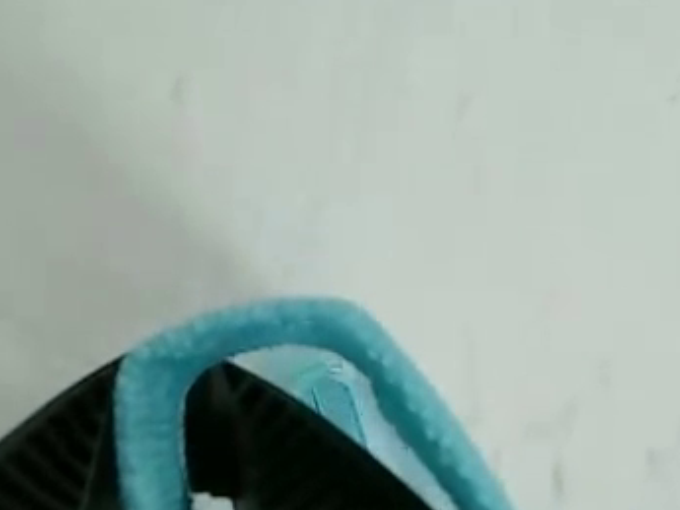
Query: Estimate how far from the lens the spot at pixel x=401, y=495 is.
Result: about 10.1 centimeters
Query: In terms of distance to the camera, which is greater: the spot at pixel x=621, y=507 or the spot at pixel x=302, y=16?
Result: the spot at pixel x=621, y=507
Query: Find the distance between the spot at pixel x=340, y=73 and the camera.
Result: about 21.7 centimeters
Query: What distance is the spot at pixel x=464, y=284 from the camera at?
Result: about 23.4 centimeters
